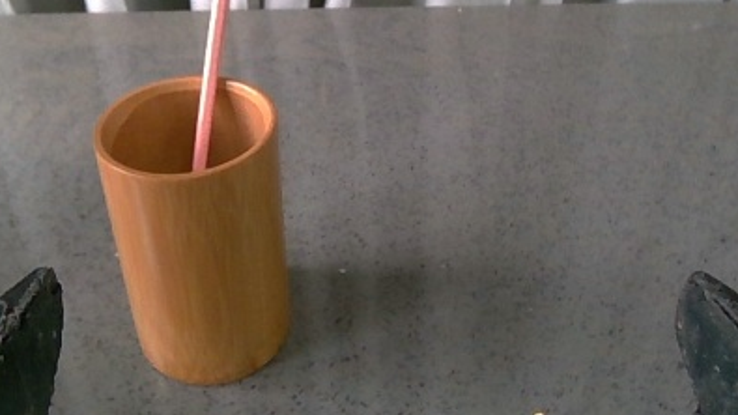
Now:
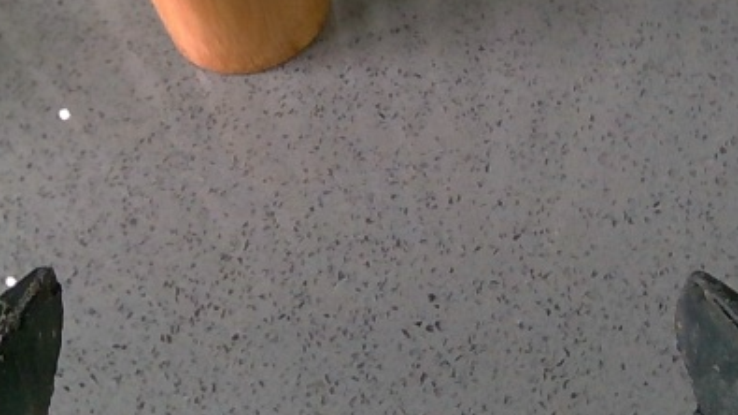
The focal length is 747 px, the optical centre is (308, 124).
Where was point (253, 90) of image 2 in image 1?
[210, 402]
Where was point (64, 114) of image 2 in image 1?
hidden
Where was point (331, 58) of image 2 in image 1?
[286, 379]
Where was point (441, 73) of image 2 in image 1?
[385, 405]
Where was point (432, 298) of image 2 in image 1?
out of view
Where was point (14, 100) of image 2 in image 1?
out of view
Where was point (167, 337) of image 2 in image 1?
out of view
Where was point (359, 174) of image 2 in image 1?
out of view
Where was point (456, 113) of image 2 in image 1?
out of view
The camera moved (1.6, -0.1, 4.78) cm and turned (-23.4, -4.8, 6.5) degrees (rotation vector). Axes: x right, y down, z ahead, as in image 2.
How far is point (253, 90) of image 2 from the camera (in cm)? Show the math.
Same point in image 1: (210, 402)
Lens distortion: small
Corrected for the turn = (210, 402) rotated by (23.4, 4.8, -6.5) degrees = (291, 90)
Parallax in x = 291 - 253 = 38 px
Pixels from centre = 291 - 308 = -17 px
Depth = (focal length * move right - pixels from centre * move ahead) / parallax = (747 * 1.6 - (-17) * 4.78) / 38 = (1195.2 - (-81.26)) / 38 = 1276.46 / 38 = 33.6 cm
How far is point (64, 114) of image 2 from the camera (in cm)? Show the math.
Same point in image 1: hidden, so can't triangulate
Estimated depth: about 34.6 cm
